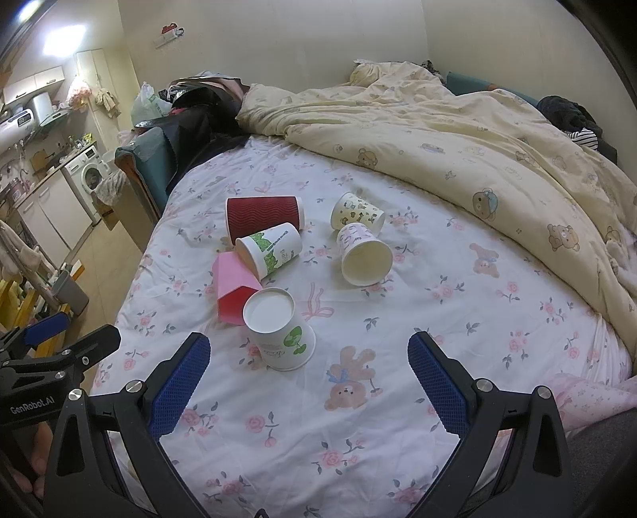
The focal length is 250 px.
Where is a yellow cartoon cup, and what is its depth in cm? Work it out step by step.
Position in the image: (356, 210)
Opposite edges: (334, 207), (380, 230)
Size in the image = sqrt((380 - 334)**2 + (230 - 207)**2) = 51 px
Actual size ~ 8.1 cm
Depth = focal length * actual size / size in the image = 250 * 8.1 / 51 = 39.7 cm
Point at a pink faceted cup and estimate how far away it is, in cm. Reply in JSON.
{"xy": [233, 288], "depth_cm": 27.8}
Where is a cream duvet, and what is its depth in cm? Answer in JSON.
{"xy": [457, 147], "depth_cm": 44.1}
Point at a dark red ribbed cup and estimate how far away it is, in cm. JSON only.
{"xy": [262, 217], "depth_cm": 38.5}
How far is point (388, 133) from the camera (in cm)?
49.9
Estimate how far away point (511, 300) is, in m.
0.25
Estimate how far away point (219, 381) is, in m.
0.26
